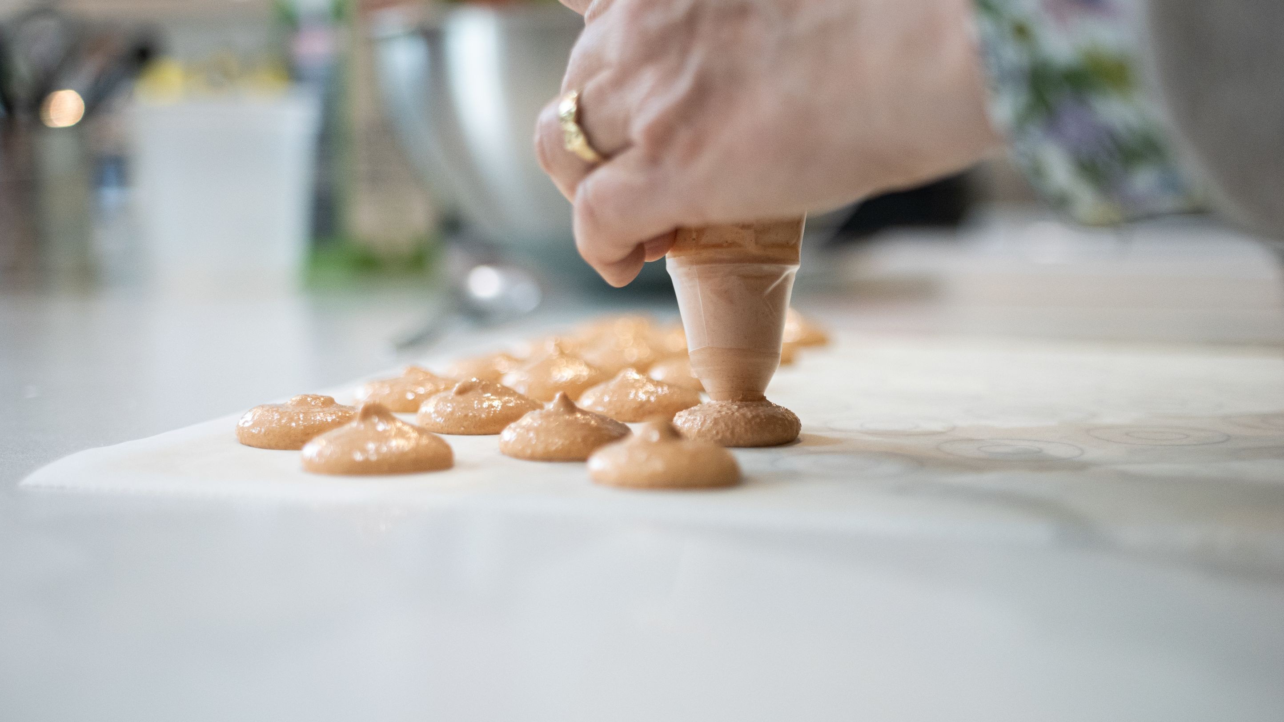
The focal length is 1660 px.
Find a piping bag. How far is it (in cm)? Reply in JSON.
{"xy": [735, 301], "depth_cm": 46.5}
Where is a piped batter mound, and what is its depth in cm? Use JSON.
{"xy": [376, 447], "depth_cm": 41.9}
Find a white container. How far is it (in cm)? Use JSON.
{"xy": [225, 190], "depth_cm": 122.7}
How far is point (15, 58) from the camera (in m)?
1.61
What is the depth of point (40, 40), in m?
1.64
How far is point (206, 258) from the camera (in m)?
1.23
